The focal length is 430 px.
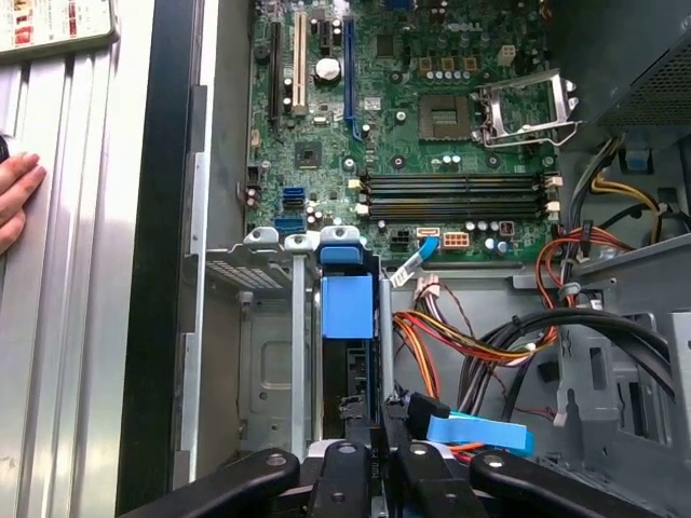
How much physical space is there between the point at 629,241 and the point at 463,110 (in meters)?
0.171

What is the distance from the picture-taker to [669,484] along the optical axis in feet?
0.740

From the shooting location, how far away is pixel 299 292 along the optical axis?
0.187m

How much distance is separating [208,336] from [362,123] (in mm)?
209

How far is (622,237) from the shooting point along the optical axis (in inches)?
13.42

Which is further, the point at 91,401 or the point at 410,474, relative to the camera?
the point at 91,401

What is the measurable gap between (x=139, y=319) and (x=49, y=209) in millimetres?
266

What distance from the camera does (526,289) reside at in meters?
0.334

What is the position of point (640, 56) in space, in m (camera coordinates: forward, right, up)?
(0.252, 0.177, 0.124)

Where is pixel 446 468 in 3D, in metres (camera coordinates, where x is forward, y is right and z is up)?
(0.099, 0.024, -0.048)

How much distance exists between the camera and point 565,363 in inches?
10.74

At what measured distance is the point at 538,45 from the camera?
36.0 centimetres

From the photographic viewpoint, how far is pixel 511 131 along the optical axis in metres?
0.346

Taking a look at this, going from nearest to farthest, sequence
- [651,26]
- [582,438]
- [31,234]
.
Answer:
1. [651,26]
2. [582,438]
3. [31,234]

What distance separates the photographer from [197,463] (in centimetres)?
16.6

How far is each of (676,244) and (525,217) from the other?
0.412 feet

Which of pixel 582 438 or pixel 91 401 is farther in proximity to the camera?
pixel 91 401
